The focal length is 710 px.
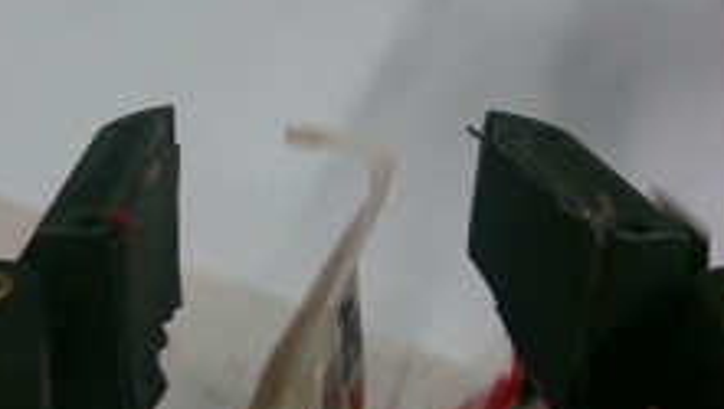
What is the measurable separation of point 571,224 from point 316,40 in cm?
32.2

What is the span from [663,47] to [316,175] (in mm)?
214

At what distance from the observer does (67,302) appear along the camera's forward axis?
0.07 m

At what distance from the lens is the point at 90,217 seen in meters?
0.07

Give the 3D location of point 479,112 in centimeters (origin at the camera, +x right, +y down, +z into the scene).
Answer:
(5.6, -4.5, 35.8)

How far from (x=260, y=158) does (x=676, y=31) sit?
0.825 feet

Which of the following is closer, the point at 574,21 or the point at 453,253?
the point at 453,253

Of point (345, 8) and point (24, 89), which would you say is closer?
point (24, 89)

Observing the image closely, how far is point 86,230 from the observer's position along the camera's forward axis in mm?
71

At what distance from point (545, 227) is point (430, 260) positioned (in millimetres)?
211

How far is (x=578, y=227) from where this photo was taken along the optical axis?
0.264 ft

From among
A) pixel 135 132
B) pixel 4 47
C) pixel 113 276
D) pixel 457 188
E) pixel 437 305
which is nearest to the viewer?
pixel 113 276

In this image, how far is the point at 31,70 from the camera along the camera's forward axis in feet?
1.15

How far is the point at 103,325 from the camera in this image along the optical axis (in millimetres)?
73

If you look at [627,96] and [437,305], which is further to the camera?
[627,96]

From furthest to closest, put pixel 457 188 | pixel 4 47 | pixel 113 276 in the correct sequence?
pixel 4 47, pixel 457 188, pixel 113 276

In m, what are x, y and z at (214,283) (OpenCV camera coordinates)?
(-0.058, 0.031, 0.278)

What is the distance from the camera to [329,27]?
395 millimetres

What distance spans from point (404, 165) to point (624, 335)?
25.3cm

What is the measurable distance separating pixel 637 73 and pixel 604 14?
0.171ft

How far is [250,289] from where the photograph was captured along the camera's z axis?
279 mm

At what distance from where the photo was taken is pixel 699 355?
72 millimetres

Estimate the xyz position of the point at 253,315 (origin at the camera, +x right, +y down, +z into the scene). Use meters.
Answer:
(-0.042, 0.042, 0.271)
